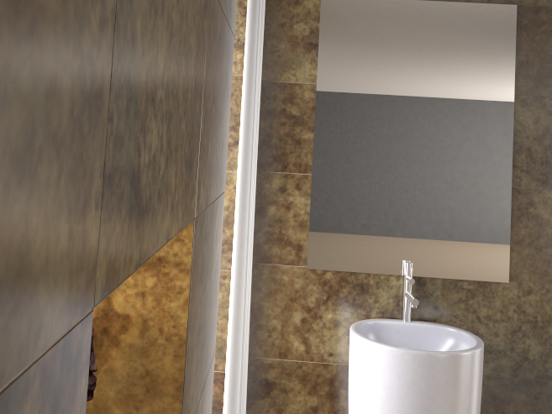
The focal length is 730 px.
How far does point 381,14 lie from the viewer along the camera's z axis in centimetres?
281

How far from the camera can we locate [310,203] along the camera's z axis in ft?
9.45

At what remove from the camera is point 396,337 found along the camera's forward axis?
2867mm

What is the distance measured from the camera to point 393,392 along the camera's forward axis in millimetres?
2518

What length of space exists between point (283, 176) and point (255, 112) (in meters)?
0.98

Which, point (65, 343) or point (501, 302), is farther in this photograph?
point (501, 302)

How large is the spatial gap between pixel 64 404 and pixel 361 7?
101 inches

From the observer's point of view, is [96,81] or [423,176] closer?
[96,81]

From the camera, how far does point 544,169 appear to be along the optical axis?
2870 millimetres

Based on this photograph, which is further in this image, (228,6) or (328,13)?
(328,13)

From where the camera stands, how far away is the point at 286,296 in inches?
115

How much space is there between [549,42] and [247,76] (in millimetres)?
1568

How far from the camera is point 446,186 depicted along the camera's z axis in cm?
287

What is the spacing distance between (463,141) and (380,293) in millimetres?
669

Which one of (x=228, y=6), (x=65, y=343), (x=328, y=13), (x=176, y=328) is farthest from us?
(x=328, y=13)

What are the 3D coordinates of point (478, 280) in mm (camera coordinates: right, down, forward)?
(772, 271, 2908)

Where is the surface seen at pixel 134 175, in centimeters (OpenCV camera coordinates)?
(-12, -3, 61)

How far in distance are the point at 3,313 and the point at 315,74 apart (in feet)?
8.48

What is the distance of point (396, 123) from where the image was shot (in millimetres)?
2848

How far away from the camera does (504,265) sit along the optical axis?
290 cm

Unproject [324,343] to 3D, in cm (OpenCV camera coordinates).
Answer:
(18, 51, 293)

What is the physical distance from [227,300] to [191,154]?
177 cm

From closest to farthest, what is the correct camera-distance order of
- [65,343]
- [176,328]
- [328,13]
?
[65,343] → [176,328] → [328,13]
